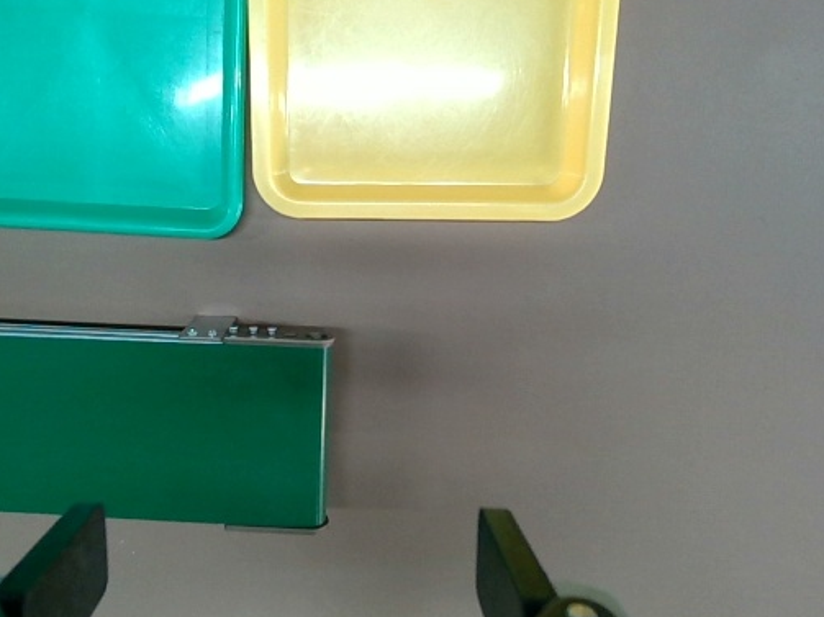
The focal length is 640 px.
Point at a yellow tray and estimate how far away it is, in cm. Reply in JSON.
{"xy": [431, 35], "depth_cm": 48.0}
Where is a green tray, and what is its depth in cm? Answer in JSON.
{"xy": [79, 20], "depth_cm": 48.6}
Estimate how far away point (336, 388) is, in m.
0.543
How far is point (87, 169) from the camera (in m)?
0.510
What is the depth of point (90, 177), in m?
0.511
